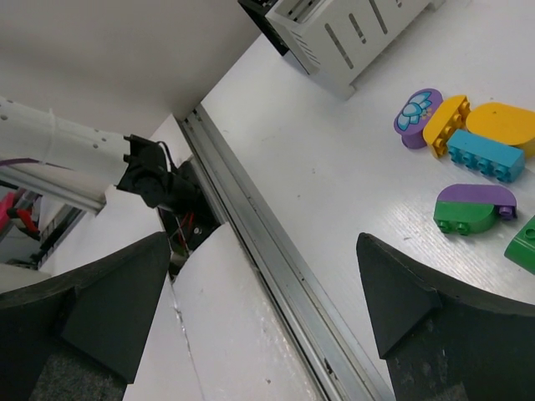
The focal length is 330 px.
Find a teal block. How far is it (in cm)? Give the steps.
Location: (485, 156)
Opposite edges: (480, 171), (491, 139)
Span in the image = sqrt((491 - 480)^2 + (171 - 139)^2) = 34 px
Real span ≈ 3.1 cm
Distance from the camera = focal length * real span / span in the image = 330 * 3.1 / 34 = 30.1 cm
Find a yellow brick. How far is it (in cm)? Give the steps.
Location: (445, 124)
Opposite edges: (430, 147), (467, 97)
Span in the image = sqrt((467 - 430)^2 + (147 - 97)^2) = 62 px
Real span ≈ 6.4 cm
Distance from the camera = focal length * real span / span in the image = 330 * 6.4 / 62 = 34.1 cm
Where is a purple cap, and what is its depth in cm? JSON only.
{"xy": [478, 194], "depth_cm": 29.3}
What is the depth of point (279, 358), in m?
0.37
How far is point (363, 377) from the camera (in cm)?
32.2
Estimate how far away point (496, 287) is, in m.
0.28
